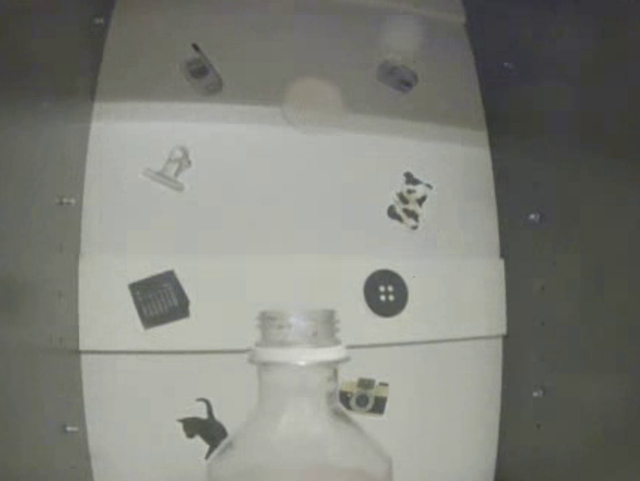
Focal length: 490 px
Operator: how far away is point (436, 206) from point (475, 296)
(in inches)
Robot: 4 inches
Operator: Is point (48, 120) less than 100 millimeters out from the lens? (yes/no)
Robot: no
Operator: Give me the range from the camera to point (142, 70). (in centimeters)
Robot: 38 centimeters
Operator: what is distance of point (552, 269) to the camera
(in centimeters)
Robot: 36 centimeters
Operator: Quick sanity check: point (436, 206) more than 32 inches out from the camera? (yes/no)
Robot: no
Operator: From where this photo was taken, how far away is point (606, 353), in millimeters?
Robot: 294 millimeters
